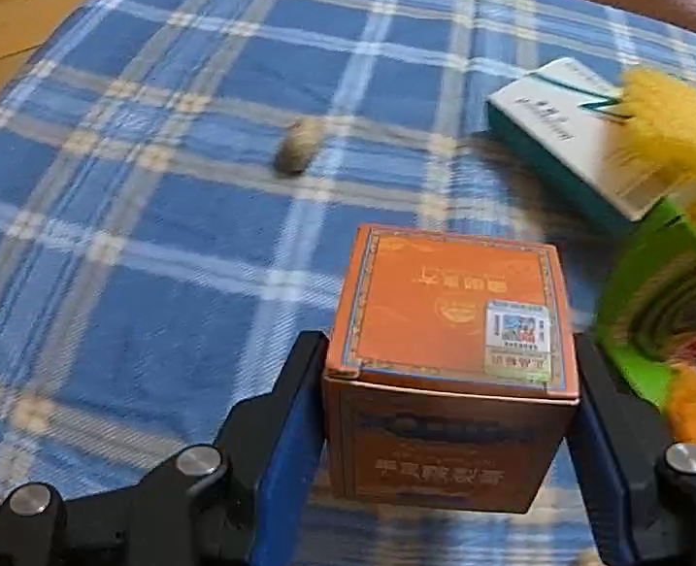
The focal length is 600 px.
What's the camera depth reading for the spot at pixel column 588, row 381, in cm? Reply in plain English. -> 9.7 centimetres from the camera.
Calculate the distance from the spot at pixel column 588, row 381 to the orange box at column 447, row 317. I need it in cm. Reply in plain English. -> Approximately 2.9 centimetres.
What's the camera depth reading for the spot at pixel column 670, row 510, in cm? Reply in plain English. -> Depth: 6.9 centimetres.
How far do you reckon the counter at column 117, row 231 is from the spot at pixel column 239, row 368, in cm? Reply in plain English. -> That's roughly 7.2 centimetres.
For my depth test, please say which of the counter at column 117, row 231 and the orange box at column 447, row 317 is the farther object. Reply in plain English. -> It's the counter.
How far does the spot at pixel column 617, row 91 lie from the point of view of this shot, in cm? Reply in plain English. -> The spot at pixel column 617, row 91 sits about 22.8 centimetres away.
